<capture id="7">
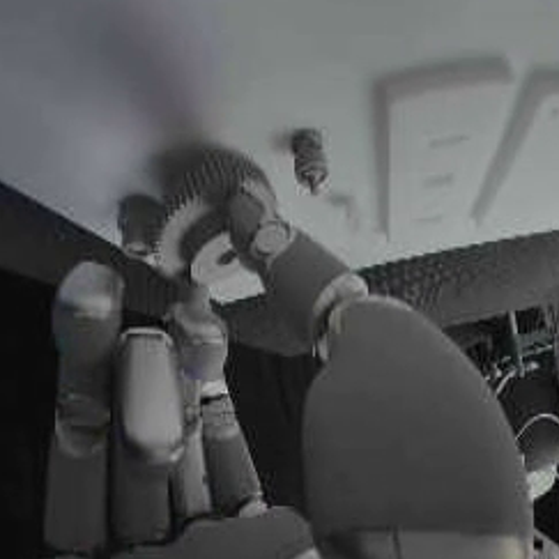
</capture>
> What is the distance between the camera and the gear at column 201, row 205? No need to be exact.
Depth: 0.12 m.
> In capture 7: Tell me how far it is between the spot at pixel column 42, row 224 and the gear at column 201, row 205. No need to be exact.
About 0.11 m apart.
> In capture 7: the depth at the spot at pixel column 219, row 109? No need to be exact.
It's 0.11 m away.
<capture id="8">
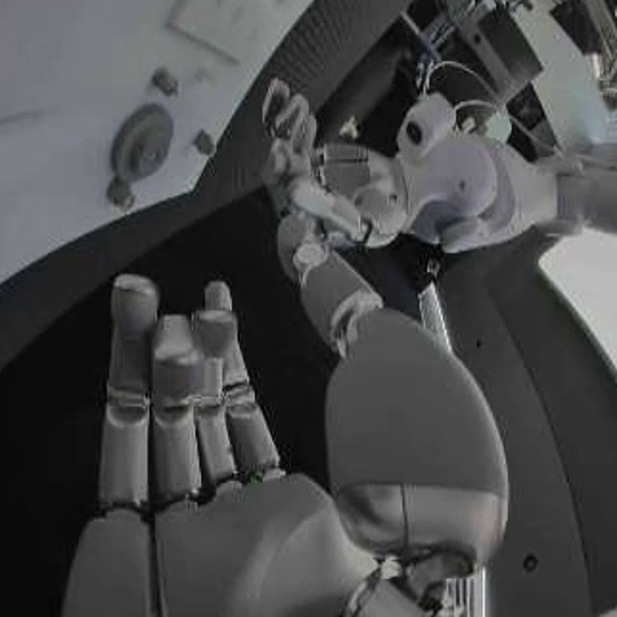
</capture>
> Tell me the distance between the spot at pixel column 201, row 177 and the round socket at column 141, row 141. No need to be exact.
Just about 0.20 m.
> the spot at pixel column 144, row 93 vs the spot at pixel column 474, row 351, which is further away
The spot at pixel column 474, row 351 is the more distant one.
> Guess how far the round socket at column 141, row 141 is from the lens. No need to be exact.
Around 0.16 m.
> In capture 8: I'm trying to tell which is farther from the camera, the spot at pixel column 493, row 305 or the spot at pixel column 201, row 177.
The spot at pixel column 493, row 305.
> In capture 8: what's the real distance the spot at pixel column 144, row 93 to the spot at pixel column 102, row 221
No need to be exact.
That's roughly 0.11 m.
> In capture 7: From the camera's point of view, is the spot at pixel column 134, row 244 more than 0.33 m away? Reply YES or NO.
NO
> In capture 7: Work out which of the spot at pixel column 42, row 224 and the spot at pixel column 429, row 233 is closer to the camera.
That's the spot at pixel column 42, row 224.
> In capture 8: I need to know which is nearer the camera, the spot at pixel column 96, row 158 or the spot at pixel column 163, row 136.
The spot at pixel column 96, row 158 is closer.
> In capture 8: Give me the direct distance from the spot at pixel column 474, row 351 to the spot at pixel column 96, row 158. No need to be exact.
I get 2.83 m.
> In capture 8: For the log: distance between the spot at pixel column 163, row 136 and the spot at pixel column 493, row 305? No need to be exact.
That's roughly 2.92 m.
